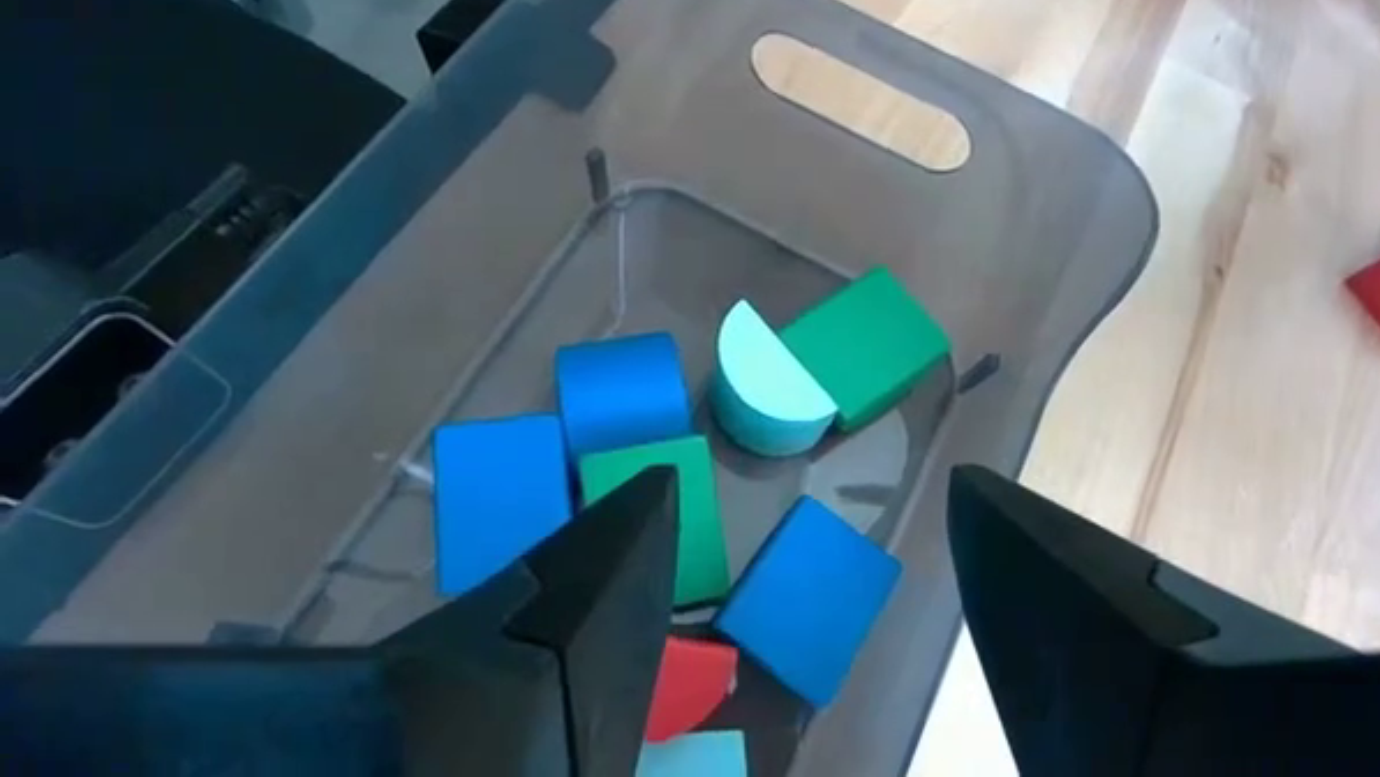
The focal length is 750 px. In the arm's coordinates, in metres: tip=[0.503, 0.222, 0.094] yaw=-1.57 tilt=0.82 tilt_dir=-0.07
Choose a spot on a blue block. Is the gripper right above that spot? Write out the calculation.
Blue block: at (810, 595)
Going straight down, the gripper lands at: (770, 573)
Error right in the picture ~ 0.009 m
Error up in the picture ~ -0.004 m
Picture right, in the arm's axes = (cos(yaw), sin(yaw)) = (cos(-1.57), sin(-1.57)) = (0.001, -1.000)
Picture up, in the arm's axes = (-sin(yaw), cos(yaw)) = (1.000, 0.001)
Move = error right * picture right + error up * picture up = 0.009 * (0.001, -1.000) + (-0.004) * (1.000, 0.001) = (-0.004, -0.009) m
New position = tip + move = (0.503, 0.222) + (-0.004, -0.009) = (0.499, 0.213) m
Distance to move = sqrt((-0.004)**2 + (-0.009)**2) = 0.010 m
Lined up (within 0.02 m)? 0.010 < 0.02, so yes
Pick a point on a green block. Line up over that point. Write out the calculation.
Green block: at (865, 341)
Going straight down, the gripper lands at: (770, 573)
Error right in the picture ~ 0.025 m
Error up in the picture ~ 0.059 m
Picture right, in the arm's axes = (cos(yaw), sin(yaw)) = (cos(-1.57), sin(-1.57)) = (0.001, -1.000)
Picture up, in the arm's axes = (-sin(yaw), cos(yaw)) = (1.000, 0.001)
Move = error right * picture right + error up * picture up = 0.025 * (0.001, -1.000) + 0.059 * (1.000, 0.001) = (0.059, -0.025) m
New position = tip + move = (0.503, 0.222) + (0.059, -0.025) = (0.562, 0.197) m
Distance to move = sqrt(0.059**2 + (-0.025)**2) = 0.064 m
Already lined up (within 0.02 m)? 0.064 >= 0.02, so no
